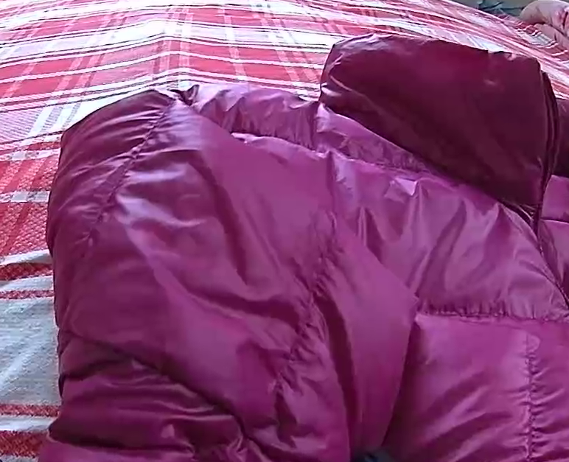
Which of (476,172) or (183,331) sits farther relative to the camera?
(476,172)

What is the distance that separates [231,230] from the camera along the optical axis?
0.095 meters

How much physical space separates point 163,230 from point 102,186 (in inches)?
0.84

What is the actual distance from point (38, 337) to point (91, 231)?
0.055 m

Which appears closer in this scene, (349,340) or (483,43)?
(349,340)

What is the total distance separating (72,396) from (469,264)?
121 mm

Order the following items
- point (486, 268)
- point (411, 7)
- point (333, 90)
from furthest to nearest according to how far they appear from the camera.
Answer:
point (411, 7), point (333, 90), point (486, 268)

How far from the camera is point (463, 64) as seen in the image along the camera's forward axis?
0.183 metres

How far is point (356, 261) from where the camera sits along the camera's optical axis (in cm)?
10.9

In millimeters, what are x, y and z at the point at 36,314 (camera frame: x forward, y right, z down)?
(128, -79, 25)

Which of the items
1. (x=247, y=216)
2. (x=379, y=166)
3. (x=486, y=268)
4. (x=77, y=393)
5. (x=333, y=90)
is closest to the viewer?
(x=77, y=393)

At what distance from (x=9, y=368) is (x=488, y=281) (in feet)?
0.499

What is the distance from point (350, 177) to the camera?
5.72 inches

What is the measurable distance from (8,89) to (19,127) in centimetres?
7.1

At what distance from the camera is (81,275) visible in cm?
8.6

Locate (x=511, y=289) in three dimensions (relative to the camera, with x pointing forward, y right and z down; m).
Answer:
(0.141, 0.078, 0.015)

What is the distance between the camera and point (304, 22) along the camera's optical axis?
45.9 cm

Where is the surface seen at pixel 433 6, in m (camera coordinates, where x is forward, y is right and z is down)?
(0.825, 0.327, -0.471)

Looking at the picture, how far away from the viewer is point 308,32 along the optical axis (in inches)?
16.59

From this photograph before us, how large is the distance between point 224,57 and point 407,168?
202 millimetres

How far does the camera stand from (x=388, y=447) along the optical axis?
10.3cm

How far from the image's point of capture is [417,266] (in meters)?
0.130

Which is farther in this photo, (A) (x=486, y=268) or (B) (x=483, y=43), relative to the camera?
(B) (x=483, y=43)
